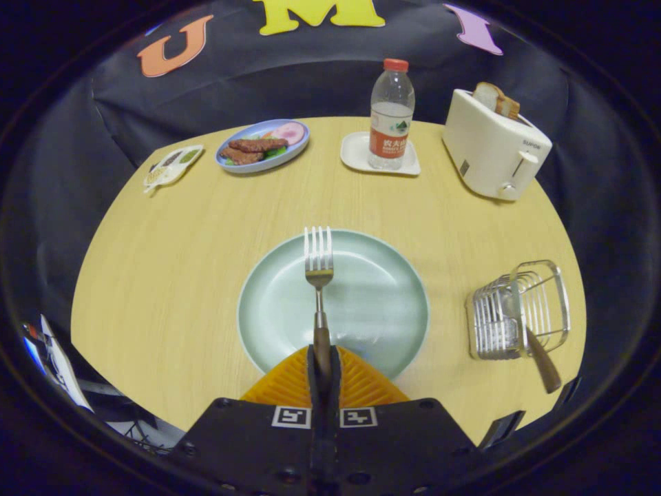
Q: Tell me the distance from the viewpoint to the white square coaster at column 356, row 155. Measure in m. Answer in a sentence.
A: The distance between the lens and the white square coaster at column 356, row 155 is 0.379 meters.
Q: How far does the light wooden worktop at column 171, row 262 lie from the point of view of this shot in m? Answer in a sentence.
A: The light wooden worktop at column 171, row 262 has a depth from the camera of 0.282 meters.
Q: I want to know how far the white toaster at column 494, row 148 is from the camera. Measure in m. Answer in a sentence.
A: From the viewpoint of this photo, the white toaster at column 494, row 148 is 0.215 meters away.
